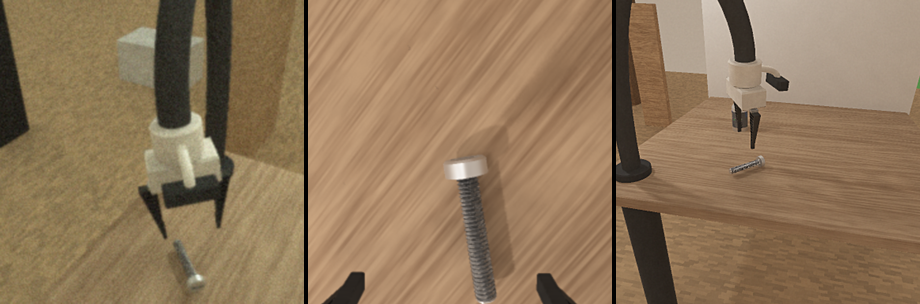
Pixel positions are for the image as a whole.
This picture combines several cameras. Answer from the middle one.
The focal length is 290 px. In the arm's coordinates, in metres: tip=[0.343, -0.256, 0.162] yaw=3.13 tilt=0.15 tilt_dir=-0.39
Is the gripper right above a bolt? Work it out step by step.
Bolt: at (474, 222)
Spot straight below the gripper: (468, 220)
Error right in the image ≈ 0.006 m
Error up in the image ≈ 0.006 m
Image right, in the arm's axes = (cos(yaw), sin(yaw)) = (cos(3.13), sin(3.13)) = (-1.000, 0.012)
Image up, in the arm's axes = (-sin(yaw), cos(yaw)) = (-0.012, -1.000)
Move = error right · image right + error up · image up = 0.006 · (-1.000, 0.012) + 0.006 · (-0.012, -1.000) = (-0.006, -0.006) m
Goal = tip + move = (0.343, -0.256) + (-0.006, -0.006) = (0.337, -0.262) m
Length of the move = √((-0.006)² + (-0.006)²) = 0.008 m
Lined up (within 0.02 m)? 0.008 < 0.02, so yes
